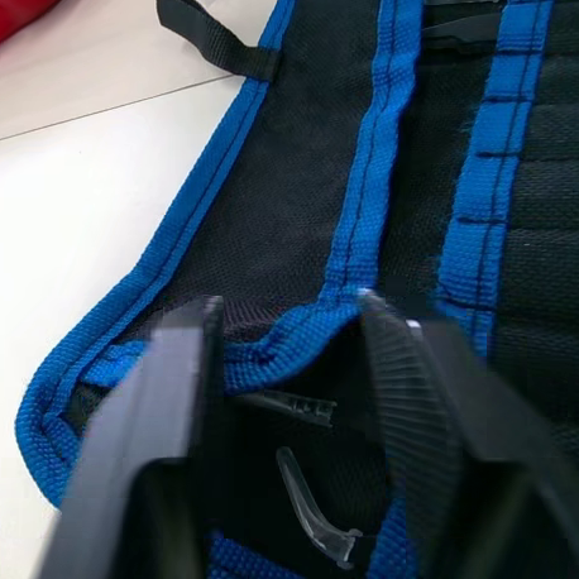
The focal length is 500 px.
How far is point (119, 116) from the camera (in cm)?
22.0
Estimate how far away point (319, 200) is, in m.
0.132
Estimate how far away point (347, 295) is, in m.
0.109
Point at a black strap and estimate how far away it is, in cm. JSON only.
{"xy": [181, 13], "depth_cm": 20.3}
